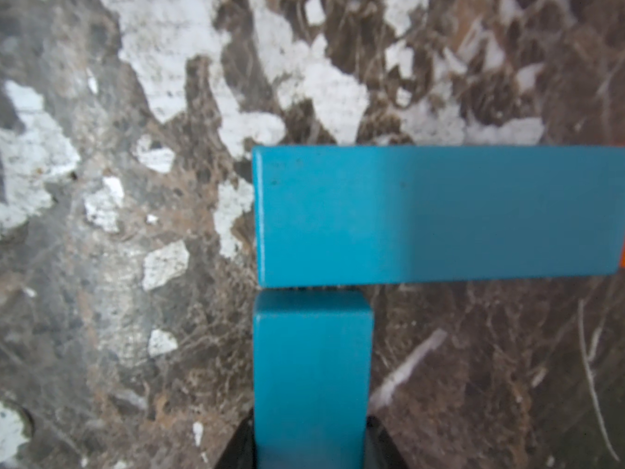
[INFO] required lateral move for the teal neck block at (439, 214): Right
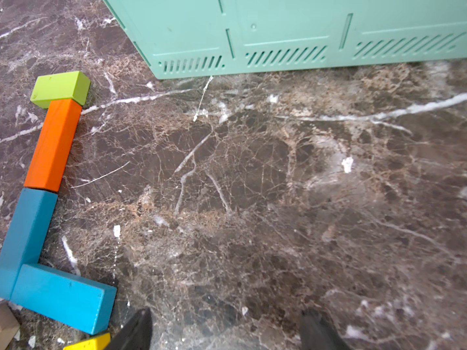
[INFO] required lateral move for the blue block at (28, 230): Left
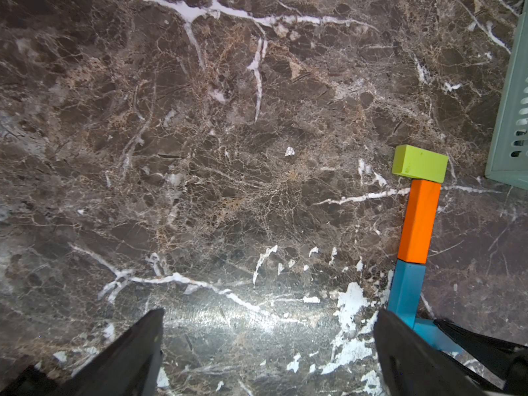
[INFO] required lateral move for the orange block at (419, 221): Right
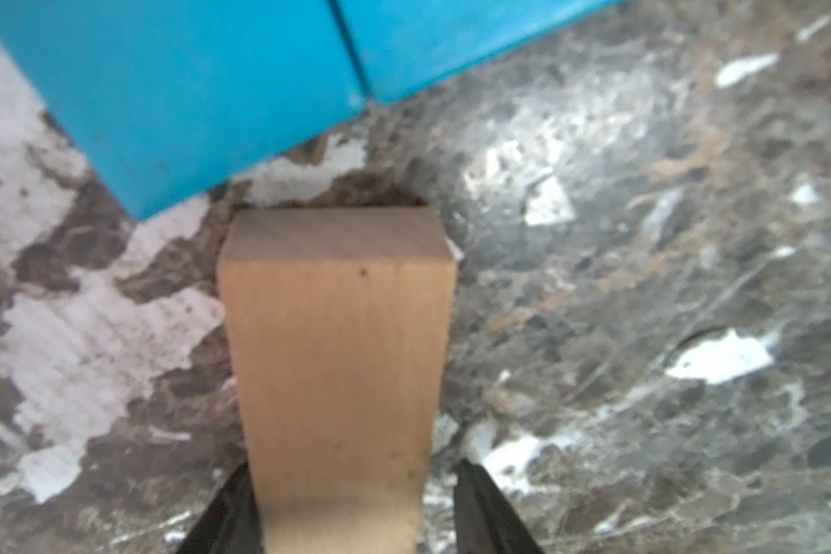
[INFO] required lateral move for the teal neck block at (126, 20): Left
